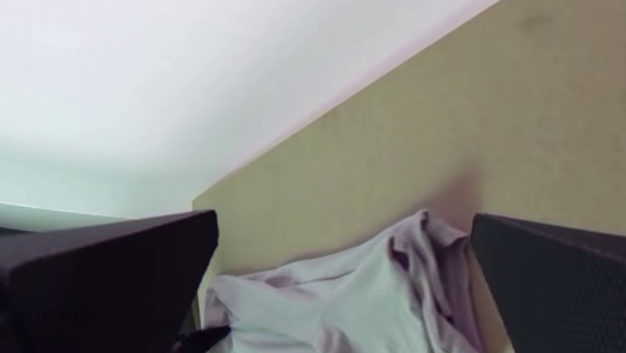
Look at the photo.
The spot at <210, 152> or the spot at <319, 81>: which one is farther away from the camera?
Answer: the spot at <210, 152>
closer one? the spot at <153, 280> / the t-shirt at <384, 312>
Answer: the spot at <153, 280>
Distance from the t-shirt at <384, 312> to the spot at <97, 174>?
Answer: approximately 27.1 inches
How far is the spot at <157, 262> from where the picture was taken?
Answer: approximately 3.2 inches
Of the spot at <97, 174> and the spot at <536, 111>, which sits deeper in the scene?
Answer: the spot at <97, 174>
How far from the camera would you say the spot at <560, 166> is?
Answer: approximately 11.2 inches
Can you measure the spot at <153, 280> to the spot at <560, 166>?
Answer: approximately 12.2 inches
